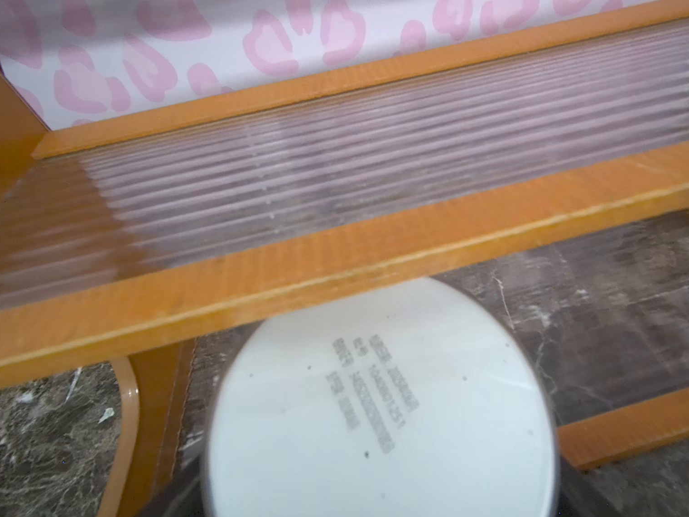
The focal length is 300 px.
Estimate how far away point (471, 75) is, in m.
0.153
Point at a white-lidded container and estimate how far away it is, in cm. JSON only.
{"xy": [381, 429], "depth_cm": 6.3}
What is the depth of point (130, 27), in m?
0.306
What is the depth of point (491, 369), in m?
0.069
